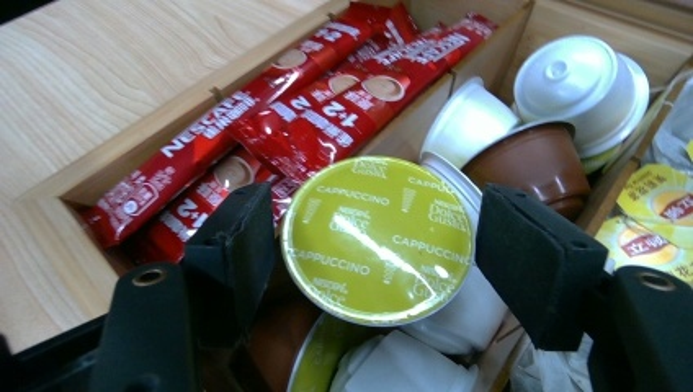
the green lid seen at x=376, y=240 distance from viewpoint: 8.4 centimeters.
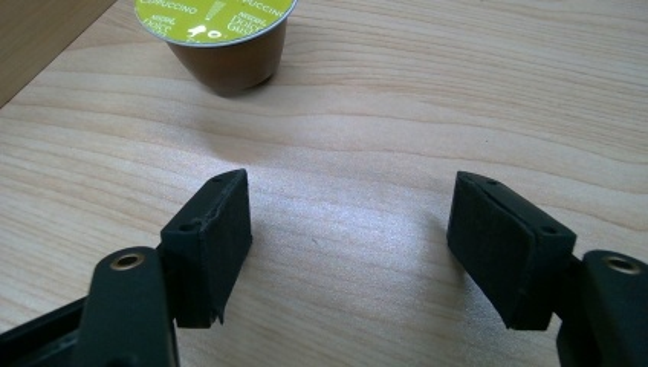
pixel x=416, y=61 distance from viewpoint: 14.4 centimeters.
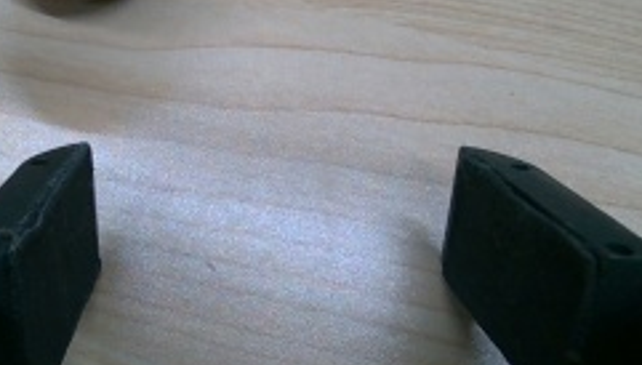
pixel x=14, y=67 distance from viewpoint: 11.7 centimeters.
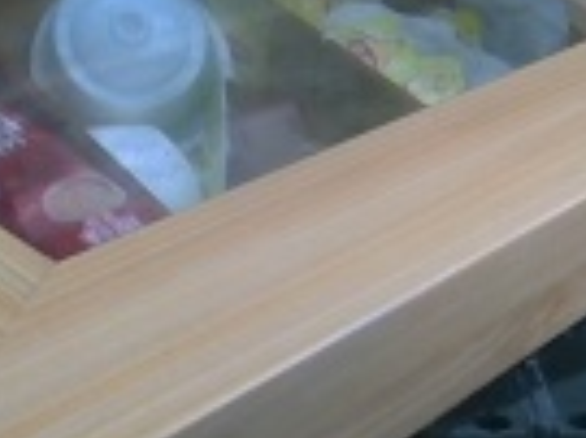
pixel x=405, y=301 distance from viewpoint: 7.4 centimeters.
